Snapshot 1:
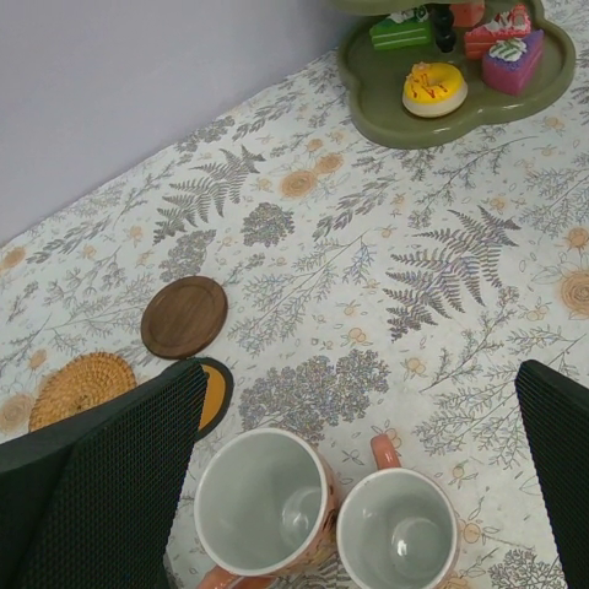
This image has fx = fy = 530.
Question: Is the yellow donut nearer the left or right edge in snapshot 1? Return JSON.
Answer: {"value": "right"}

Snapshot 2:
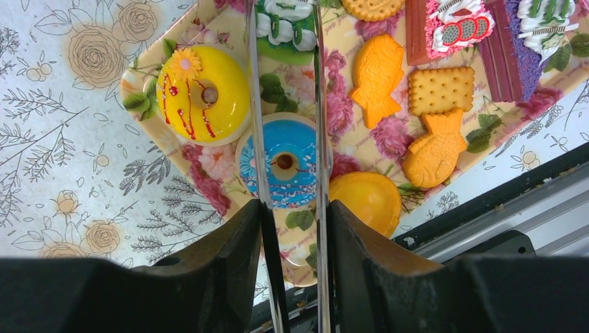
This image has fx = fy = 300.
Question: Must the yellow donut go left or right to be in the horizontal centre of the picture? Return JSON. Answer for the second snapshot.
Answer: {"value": "right"}

